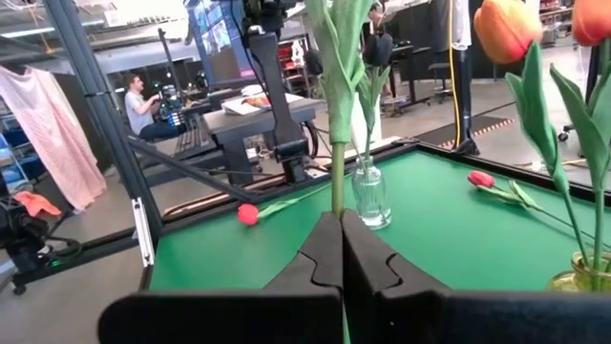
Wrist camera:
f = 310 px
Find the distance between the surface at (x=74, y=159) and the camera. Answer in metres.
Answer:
4.11 metres
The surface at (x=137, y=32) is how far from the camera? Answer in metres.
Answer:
4.68 metres
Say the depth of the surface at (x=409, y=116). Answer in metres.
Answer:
5.05 metres
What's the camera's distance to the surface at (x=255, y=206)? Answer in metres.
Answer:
0.75 metres
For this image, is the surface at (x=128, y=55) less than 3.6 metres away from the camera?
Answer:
no
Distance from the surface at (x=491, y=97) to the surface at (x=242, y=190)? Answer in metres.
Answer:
5.61 metres
